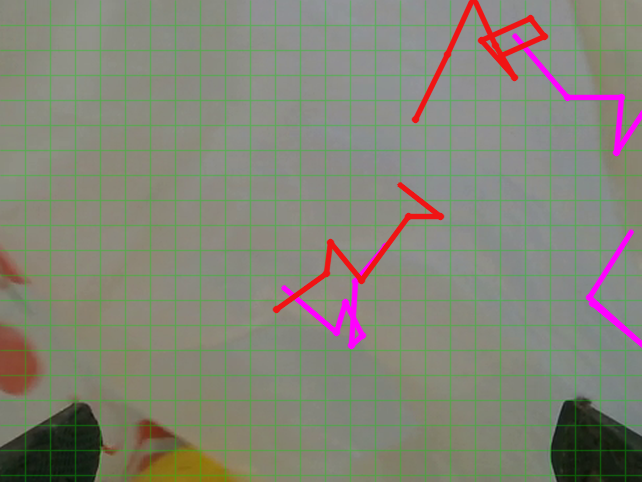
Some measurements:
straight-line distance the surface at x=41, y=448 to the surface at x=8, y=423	21.1 cm
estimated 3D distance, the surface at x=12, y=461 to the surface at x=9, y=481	0.3 cm
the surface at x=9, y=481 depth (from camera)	6.9 cm
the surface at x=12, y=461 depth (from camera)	7.1 cm
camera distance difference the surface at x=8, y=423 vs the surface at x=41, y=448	17.1 cm
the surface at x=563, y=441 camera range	9.3 cm
